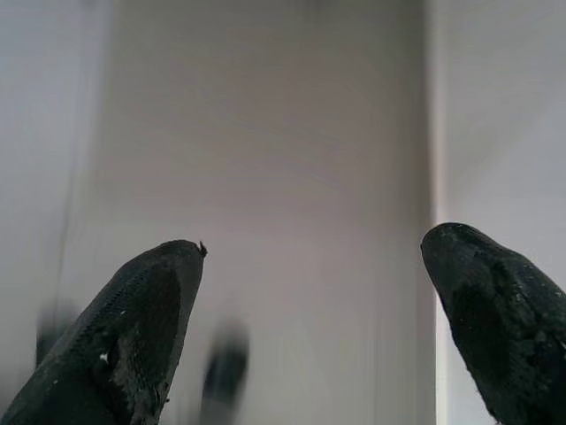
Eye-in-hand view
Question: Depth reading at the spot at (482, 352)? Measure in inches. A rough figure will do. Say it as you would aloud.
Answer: three inches

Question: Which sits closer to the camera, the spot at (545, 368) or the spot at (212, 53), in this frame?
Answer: the spot at (545, 368)

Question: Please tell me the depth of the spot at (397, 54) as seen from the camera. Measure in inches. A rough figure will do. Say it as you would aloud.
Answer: thirty-six inches

